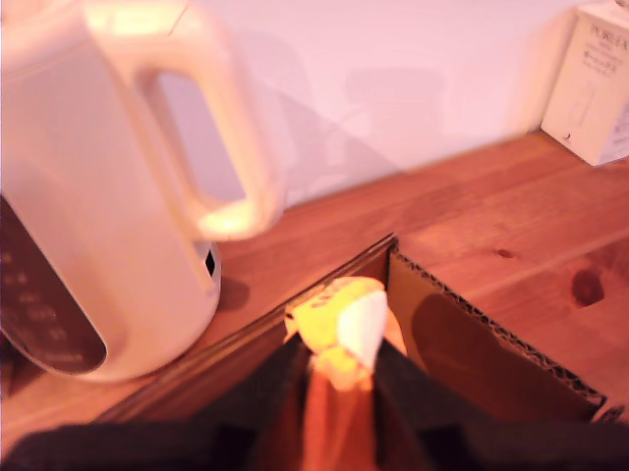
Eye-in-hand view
[request] Report the point-to-point distance between the spot at column 590, row 25 and the loop handle seen at column 232, row 126. Use cm. Number only.
[reply] 42.5
[request] What's nearer the camera in this picture, the loop handle seen at column 232, row 126 or the ball seen at column 339, row 331?
[reply] ball
[request] Of the spot at column 528, row 351 and the white carton seen at column 595, row 78, which is a longer way from the camera?
[reply] white carton seen at column 595, row 78
